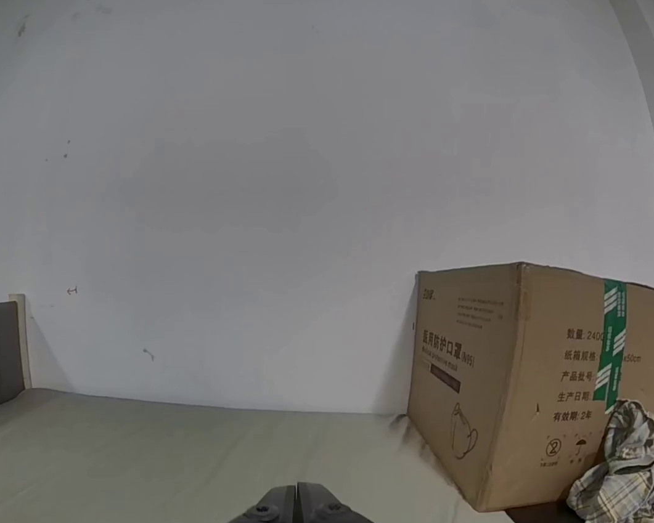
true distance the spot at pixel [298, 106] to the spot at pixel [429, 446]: 117.6 cm
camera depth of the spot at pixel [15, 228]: 109.6 cm
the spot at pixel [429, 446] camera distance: 86.5 cm
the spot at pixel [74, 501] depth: 43.2 cm
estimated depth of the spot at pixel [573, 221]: 120.0 cm
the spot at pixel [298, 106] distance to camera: 118.4 cm
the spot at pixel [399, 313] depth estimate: 115.5 cm
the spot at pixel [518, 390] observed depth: 55.5 cm
